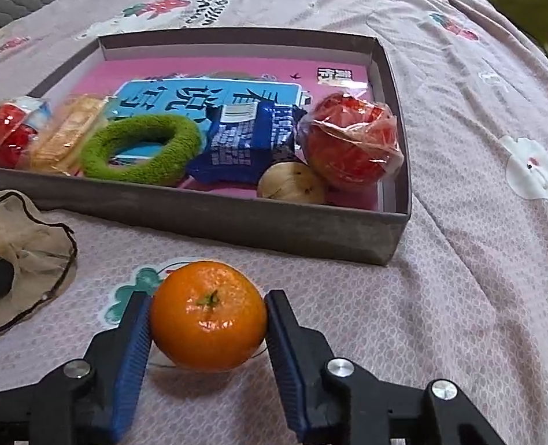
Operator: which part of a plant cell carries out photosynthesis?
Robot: The chloroplast
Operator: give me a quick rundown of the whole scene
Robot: An orange citrus fruit sits between two black gripper fingers, over a pale floral cloth. Behind it is a shallow box with a pink and blue bottom, holding a fuzzy green ring, a blue packet, a red plastic-wrapped item, a round brown object and some other packages. Part of a sheer beige item with a dark edge shows at the left.
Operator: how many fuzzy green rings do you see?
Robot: There is one fuzzy green ring.
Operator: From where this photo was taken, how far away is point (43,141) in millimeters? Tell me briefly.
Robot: 198 mm.
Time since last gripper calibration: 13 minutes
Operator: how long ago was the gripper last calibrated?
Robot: 13 minutes ago
